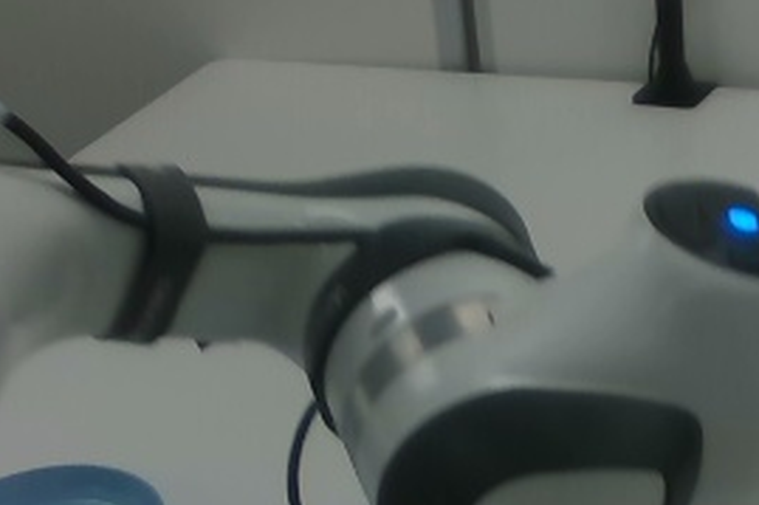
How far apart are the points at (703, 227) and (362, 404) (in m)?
0.13
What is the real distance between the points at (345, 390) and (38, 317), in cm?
10.8
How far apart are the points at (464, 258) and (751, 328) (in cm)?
10.6
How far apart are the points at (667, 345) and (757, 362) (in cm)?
3.2
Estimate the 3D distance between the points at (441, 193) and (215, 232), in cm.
8.8
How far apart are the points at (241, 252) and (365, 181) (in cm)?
5.9
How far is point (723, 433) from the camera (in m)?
0.59
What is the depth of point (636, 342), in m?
0.56
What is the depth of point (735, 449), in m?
0.59
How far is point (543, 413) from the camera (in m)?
0.56
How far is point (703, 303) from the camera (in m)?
0.56
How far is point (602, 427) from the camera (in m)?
0.56
